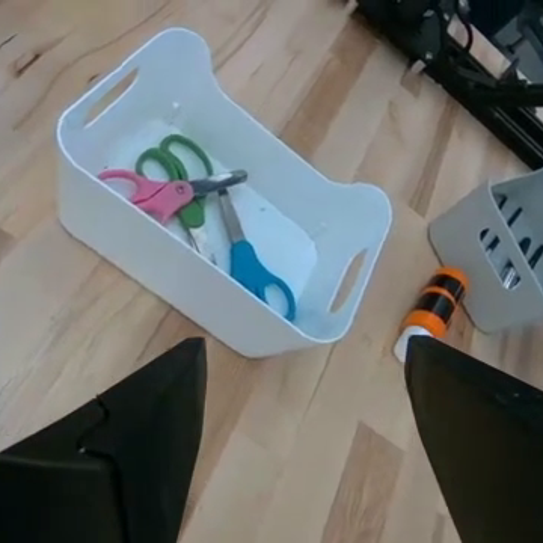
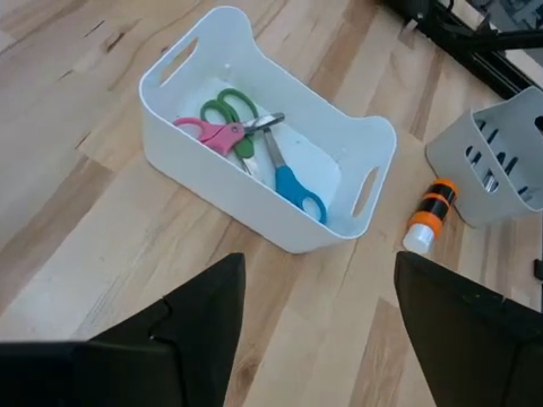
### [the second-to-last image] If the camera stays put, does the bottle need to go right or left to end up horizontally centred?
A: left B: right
A

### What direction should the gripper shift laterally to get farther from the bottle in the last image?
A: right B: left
B

